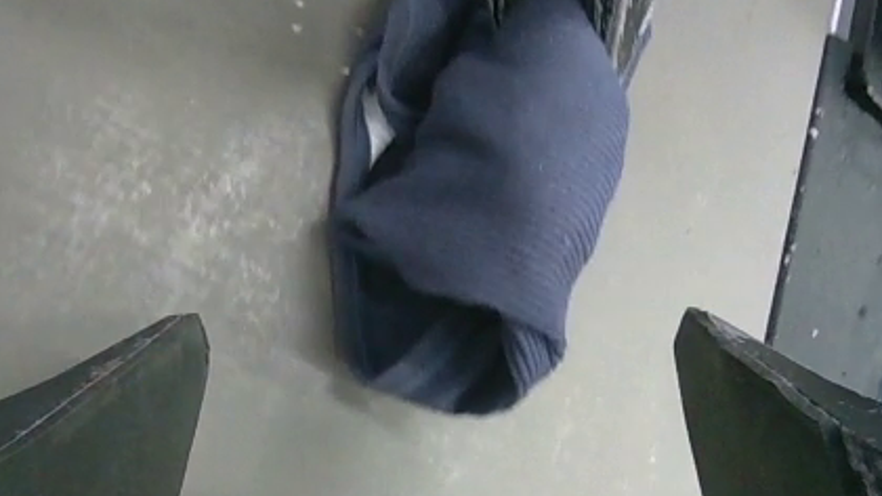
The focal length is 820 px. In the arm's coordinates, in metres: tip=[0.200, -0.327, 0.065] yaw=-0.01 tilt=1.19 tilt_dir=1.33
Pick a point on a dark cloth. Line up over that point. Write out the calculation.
Dark cloth: pixel (465, 238)
Where the gripper would land: (324, 361)
Offset right in the picture: about 0.014 m
Offset up in the picture: about 0.022 m
Picture right, in the arm's axes = (cos(yaw), sin(yaw)) = (cos(-0.01), sin(-0.01)) = (1.000, -0.010)
Picture up, in the arm's axes = (-sin(yaw), cos(yaw)) = (0.010, 1.000)
Move = offset right * picture right + offset up * picture up = 0.014 * (1.000, -0.010) + 0.022 * (0.010, 1.000) = (0.014, 0.022) m
Target = tip + move = (0.200, -0.327) + (0.014, 0.022) = (0.214, -0.305) m
Length of the move = sqrt(0.014^2 + 0.022^2) = 0.026 m
Lined up to begin with (within 0.02 m)? 0.026 >= 0.02, so no
